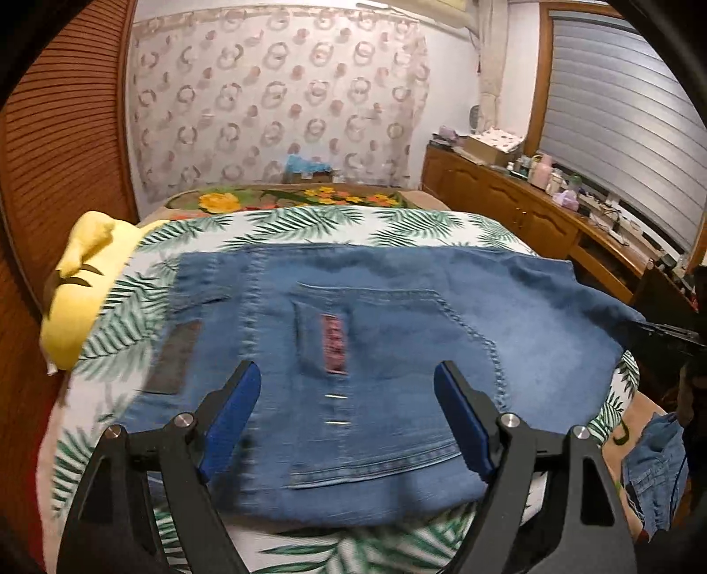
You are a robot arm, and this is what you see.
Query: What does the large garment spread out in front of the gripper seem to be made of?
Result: It seems to be made of denim.
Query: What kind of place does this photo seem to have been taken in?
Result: A room in a home
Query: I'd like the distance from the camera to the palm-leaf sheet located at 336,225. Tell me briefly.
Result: It's about 38.1 centimeters away.
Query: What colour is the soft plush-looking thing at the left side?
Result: It is yellow.
